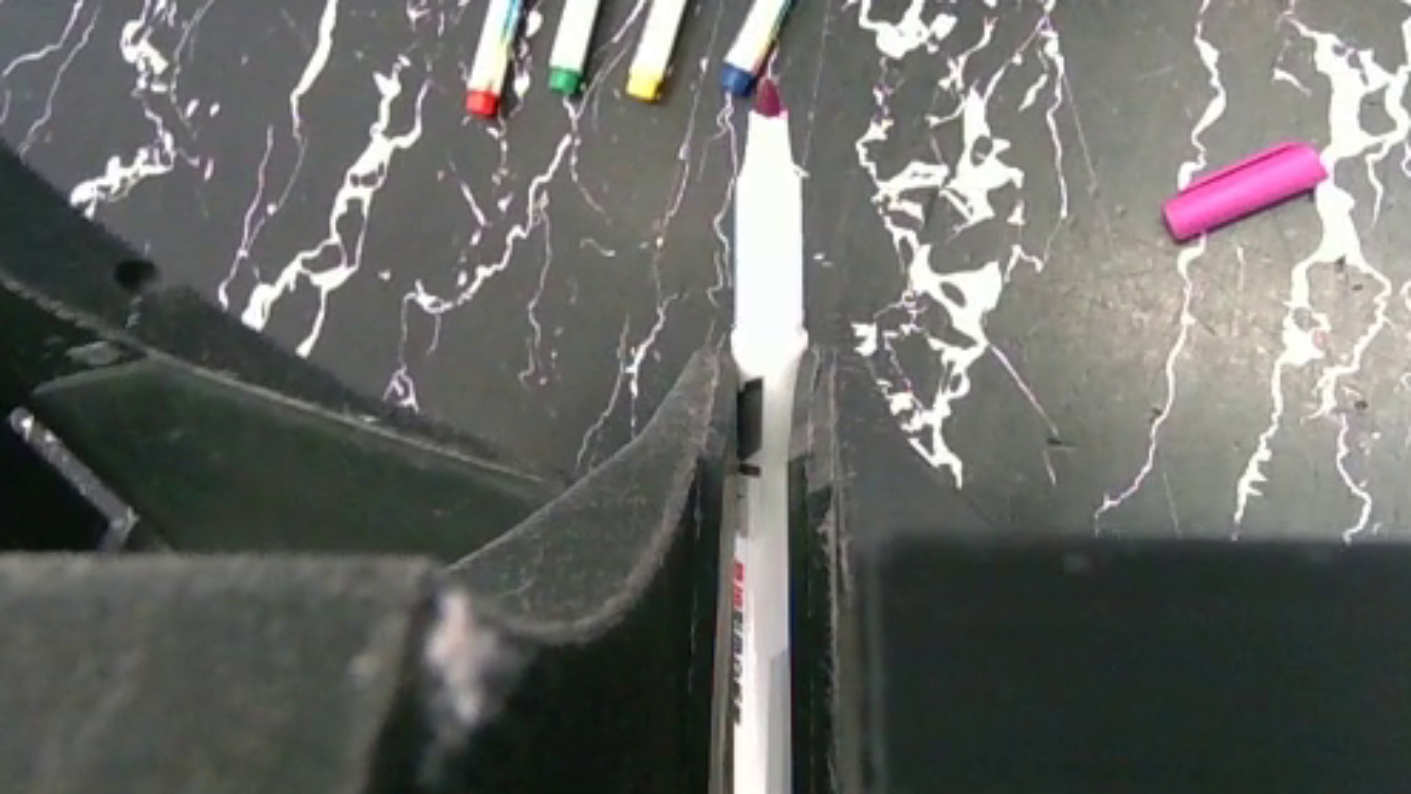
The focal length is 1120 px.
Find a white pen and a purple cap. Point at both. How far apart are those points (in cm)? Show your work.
White pen: at (769, 203), depth ≈ 14.0 cm
Purple cap: at (1287, 169), depth ≈ 29.0 cm
Offset across the image ≈ 12.6 cm
Depth offset = 29.0 − 14.0 = 15.0 cm
Straight-line distance = √(offset across the image² + depth offset²) = √(12.6² + 15.0²) = 19.6 cm
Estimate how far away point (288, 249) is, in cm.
40.4
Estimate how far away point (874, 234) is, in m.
0.33
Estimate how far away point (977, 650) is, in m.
0.03
